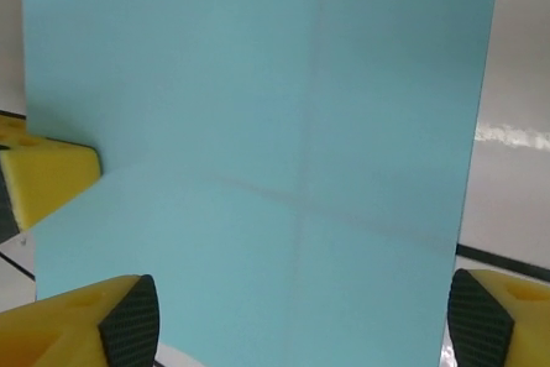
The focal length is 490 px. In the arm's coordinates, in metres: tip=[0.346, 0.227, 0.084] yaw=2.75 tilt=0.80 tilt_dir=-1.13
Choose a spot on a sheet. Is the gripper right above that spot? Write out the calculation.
Sheet: at (268, 100)
Going straight down, the gripper lands at: (443, 235)
Offset right in the picture ~ -0.067 m
Offset up in the picture ~ 0.045 m
Picture right, in the arm's axes = (cos(yaw), sin(yaw)) = (cos(2.75), sin(2.75)) = (-0.924, 0.382)
Picture up, in the arm's axes = (-sin(yaw), cos(yaw)) = (-0.382, -0.924)
Move = offset right * picture right + offset up * picture up = -0.067 * (-0.924, 0.382) + 0.045 * (-0.382, -0.924) = (0.045, -0.067) m
New position = tip + move = (0.346, 0.227) + (0.045, -0.067) = (0.391, 0.160) m
Length of the move = sqrt(0.045**2 + (-0.067)**2) = 0.081 m
Lined up (within 0.02 m)? 0.081 >= 0.02, so no
